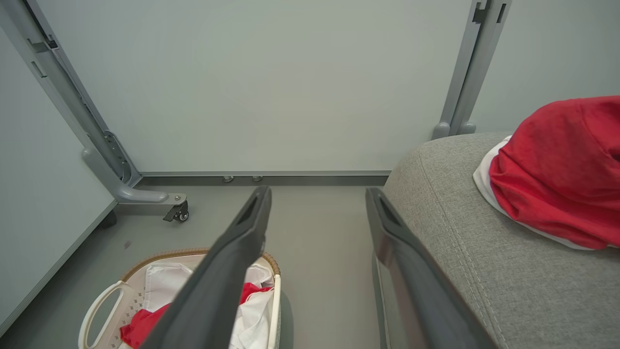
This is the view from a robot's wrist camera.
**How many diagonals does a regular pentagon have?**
A regular pentagon has five diagonals.

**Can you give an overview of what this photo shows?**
Two dark gripper fingers reach into view above a grey floor, with pale framed panels behind. On the left is a light-coloured basket holding red and white fabric, and on the right a red and white cloth item rests on a grey upholstered piece of furniture.

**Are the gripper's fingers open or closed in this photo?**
The gripper's fingers are open, with a clear gap between them.

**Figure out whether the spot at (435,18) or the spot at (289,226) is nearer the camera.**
The spot at (435,18)

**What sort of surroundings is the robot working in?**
It is in an area with a plain grey floor, enclosed by pale panels in metal frames.

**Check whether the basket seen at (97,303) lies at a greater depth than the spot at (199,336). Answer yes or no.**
Yes

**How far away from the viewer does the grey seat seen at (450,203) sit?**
268 mm

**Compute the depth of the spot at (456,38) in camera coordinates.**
493 mm

